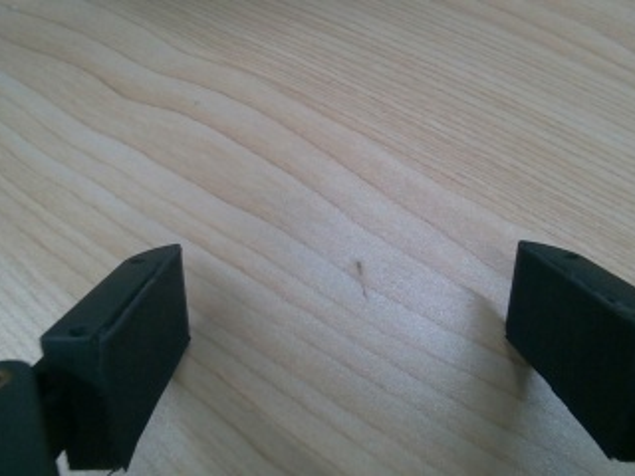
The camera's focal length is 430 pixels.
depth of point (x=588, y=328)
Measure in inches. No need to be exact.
3

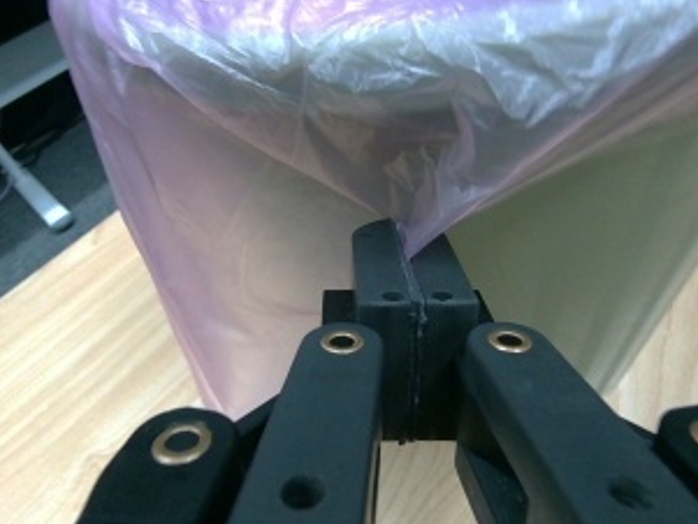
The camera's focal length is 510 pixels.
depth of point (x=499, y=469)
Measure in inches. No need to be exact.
3

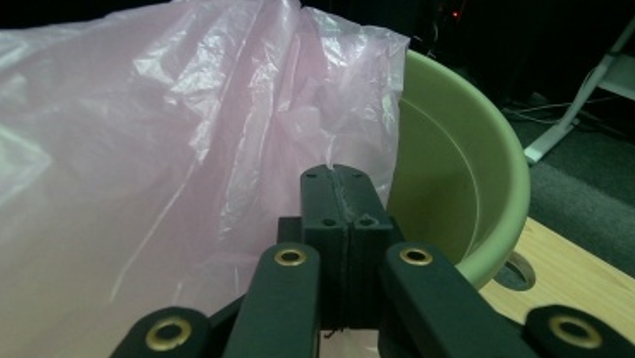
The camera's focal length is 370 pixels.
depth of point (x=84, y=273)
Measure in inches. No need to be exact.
5

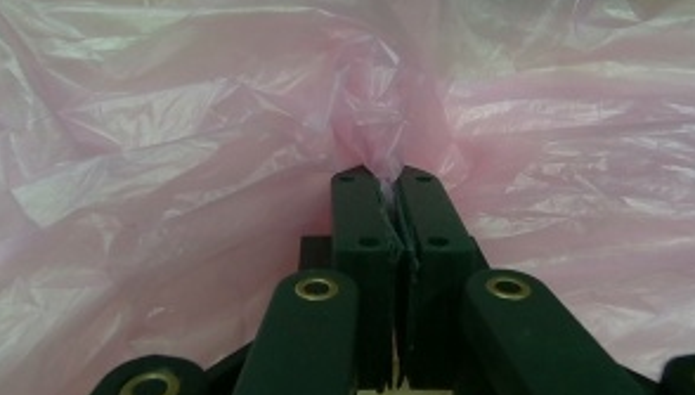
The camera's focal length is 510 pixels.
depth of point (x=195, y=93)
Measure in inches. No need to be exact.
5

